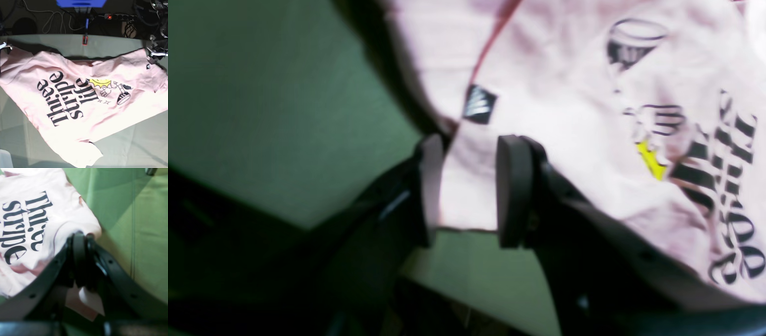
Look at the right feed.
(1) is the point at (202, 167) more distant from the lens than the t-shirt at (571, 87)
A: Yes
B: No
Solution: B: No
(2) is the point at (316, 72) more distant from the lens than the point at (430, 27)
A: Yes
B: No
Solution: B: No
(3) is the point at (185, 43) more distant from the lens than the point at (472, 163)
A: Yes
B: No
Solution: B: No
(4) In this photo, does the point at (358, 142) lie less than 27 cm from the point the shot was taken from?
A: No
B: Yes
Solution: B: Yes
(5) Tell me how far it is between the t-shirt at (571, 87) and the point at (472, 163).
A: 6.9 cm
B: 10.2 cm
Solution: B: 10.2 cm
